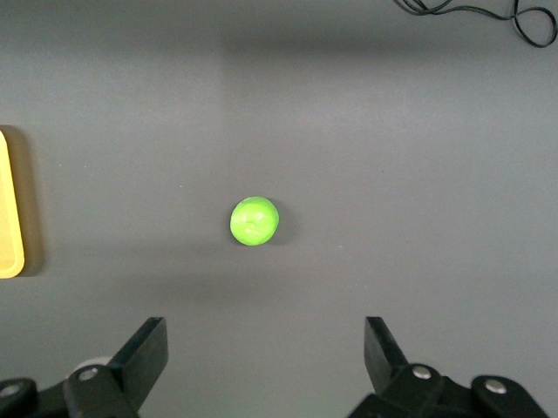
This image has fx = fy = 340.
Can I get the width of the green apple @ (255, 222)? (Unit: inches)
3.1 in.

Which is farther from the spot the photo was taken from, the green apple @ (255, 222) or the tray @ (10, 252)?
The tray.

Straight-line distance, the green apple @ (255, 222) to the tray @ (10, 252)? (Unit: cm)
45.8 cm.

